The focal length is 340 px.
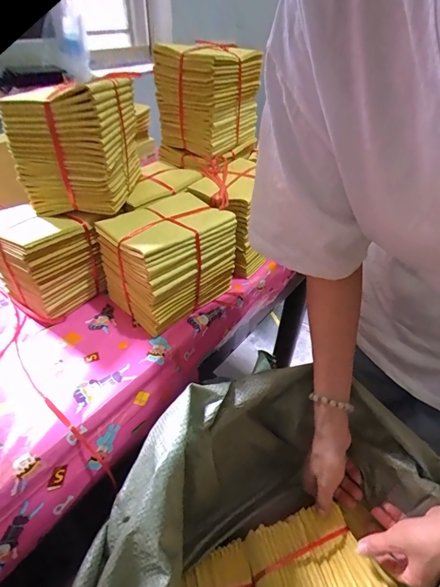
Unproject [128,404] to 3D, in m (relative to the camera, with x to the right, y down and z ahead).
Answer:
(-0.118, 0.143, 0.435)

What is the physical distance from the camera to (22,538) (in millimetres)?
365

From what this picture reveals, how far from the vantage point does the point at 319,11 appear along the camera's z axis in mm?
221

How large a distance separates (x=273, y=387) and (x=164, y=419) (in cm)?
14.6

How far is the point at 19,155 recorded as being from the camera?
43.9cm

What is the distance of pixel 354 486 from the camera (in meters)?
0.455

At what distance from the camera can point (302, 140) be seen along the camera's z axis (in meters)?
0.293

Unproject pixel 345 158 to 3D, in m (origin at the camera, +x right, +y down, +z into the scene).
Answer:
(0.102, -0.109, 0.276)

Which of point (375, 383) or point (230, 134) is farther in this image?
point (375, 383)

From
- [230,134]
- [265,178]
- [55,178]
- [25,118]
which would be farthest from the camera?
[230,134]

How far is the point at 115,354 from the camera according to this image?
0.465 meters

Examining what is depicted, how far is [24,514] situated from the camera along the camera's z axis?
1.172 ft

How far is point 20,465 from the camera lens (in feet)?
1.134

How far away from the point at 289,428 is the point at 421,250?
13.92 inches

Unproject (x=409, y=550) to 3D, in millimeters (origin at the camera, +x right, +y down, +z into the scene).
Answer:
(206, 279, 357)

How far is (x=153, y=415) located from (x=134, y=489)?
12.1 centimetres

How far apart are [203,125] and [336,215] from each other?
0.351 m

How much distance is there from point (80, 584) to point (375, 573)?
1.133ft

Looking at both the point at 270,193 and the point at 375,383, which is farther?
the point at 375,383

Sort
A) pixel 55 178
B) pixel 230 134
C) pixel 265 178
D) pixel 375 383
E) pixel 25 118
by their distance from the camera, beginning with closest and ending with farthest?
1. pixel 265 178
2. pixel 25 118
3. pixel 55 178
4. pixel 230 134
5. pixel 375 383

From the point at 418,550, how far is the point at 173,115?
70.5 cm

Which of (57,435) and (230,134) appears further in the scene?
(230,134)

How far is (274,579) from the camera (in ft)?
1.288
